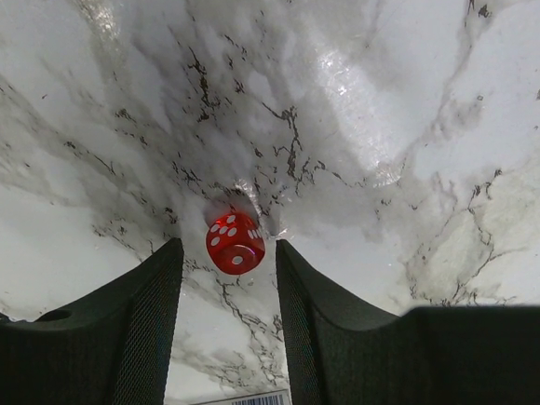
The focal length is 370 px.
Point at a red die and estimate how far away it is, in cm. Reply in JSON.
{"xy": [235, 242], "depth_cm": 13.4}
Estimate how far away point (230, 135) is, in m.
0.127
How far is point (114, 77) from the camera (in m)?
0.112
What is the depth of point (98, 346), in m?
0.063
